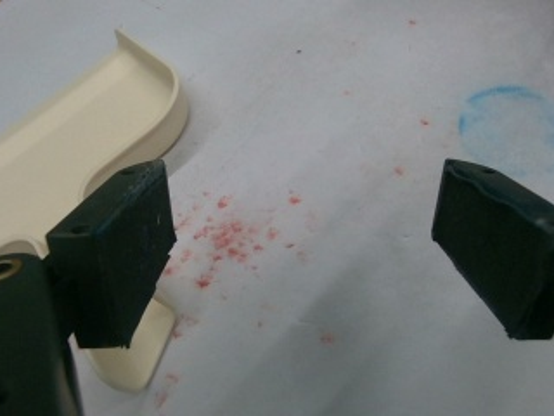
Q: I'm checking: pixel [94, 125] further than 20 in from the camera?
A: No.
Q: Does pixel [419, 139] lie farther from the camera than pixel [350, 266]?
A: Yes.
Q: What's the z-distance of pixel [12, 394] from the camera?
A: 1.8 in.
